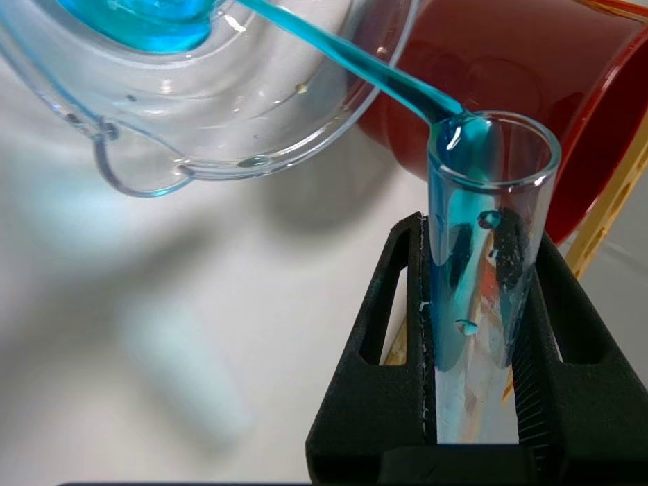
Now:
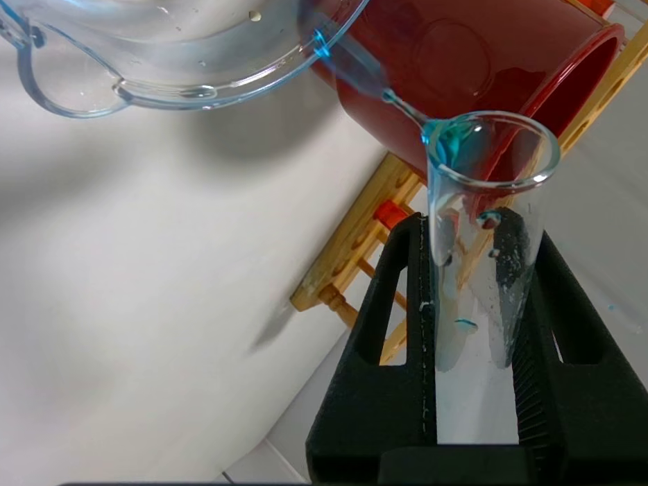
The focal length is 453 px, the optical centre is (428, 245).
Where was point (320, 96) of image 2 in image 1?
[378, 158]
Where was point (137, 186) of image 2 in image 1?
[225, 265]
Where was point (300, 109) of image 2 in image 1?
[364, 173]
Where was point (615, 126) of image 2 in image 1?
out of view
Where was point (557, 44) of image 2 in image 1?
[598, 52]
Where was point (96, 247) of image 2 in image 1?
[196, 326]
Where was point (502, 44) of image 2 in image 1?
[541, 64]
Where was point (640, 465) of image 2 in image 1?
on the gripper
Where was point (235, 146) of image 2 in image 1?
[308, 217]
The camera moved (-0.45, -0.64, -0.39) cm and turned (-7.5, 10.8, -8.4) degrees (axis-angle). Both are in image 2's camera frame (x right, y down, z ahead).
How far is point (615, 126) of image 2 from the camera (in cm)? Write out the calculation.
In image 1: out of view, so can't triangulate
Depth by eye ≈ 44.9 cm
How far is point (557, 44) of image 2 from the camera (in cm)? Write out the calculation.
In image 1: (598, 52)
Lens distortion: small
With the camera's turn undone = (598, 52) rotated by (7.5, -10.8, 8.4) degrees = (544, 13)
Shift in y = 13 − 44 = -31 px
Pixels from centre = 13 − 245 = -232 px
Depth = (focal length × move down − pixels from centre × move ahead) ÷ shift = (453 × (-0.64) − (-232) × (-0.39)) ÷ (-31) = (-289.92 − 90.48) ÷ (-31) = -380.4 ÷ (-31) = 12.3 cm
